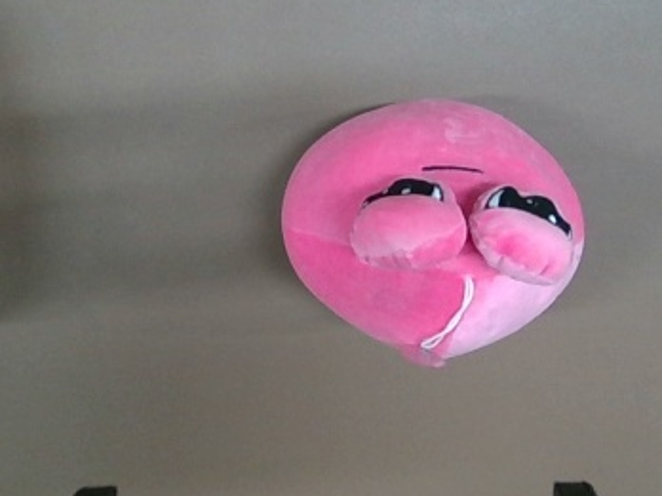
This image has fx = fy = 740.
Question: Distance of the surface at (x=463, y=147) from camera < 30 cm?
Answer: No.

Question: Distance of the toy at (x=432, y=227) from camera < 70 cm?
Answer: Yes.

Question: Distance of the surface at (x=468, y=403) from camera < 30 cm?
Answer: No.

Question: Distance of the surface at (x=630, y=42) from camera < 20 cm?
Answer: No.

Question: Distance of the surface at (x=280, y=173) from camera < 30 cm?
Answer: No.

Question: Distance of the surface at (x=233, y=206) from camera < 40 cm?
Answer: No.

